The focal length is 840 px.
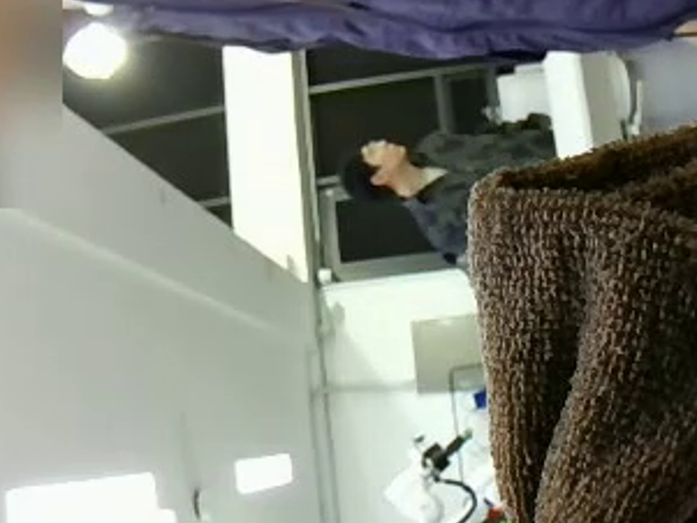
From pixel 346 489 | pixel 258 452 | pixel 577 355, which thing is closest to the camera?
pixel 577 355

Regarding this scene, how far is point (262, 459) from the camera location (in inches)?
186.55

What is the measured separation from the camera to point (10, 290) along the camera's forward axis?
256.7 cm

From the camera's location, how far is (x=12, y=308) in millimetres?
2567

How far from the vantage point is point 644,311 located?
100mm

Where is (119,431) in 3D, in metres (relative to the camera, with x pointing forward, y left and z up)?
(3.134, 0.889, -0.643)

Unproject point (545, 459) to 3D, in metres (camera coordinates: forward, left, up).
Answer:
(0.115, -0.028, -0.028)

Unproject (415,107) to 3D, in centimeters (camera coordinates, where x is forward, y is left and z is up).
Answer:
(688.5, -54.2, 127.5)

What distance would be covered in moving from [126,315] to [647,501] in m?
3.402

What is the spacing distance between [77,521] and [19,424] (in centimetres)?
43.4

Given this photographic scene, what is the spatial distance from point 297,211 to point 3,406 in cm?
427.6

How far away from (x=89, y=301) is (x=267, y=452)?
2.106 m

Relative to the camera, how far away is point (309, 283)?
21.206 feet

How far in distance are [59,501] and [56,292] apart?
2.360 ft

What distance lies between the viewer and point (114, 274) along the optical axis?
3.347m

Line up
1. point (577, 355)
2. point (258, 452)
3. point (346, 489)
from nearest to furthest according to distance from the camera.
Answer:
point (577, 355) → point (258, 452) → point (346, 489)

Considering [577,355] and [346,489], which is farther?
[346,489]

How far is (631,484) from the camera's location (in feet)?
0.345

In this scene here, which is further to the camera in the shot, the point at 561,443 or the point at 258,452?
the point at 258,452

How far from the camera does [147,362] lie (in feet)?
11.493

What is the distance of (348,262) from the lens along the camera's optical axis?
6.617m

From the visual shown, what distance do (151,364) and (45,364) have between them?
855 millimetres
